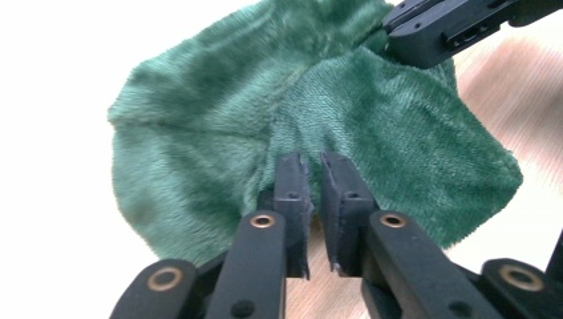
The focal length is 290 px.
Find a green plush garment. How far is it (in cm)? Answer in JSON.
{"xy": [284, 83], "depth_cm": 12.7}
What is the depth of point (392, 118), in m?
0.104
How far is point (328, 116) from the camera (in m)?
0.103
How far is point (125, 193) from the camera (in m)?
0.116
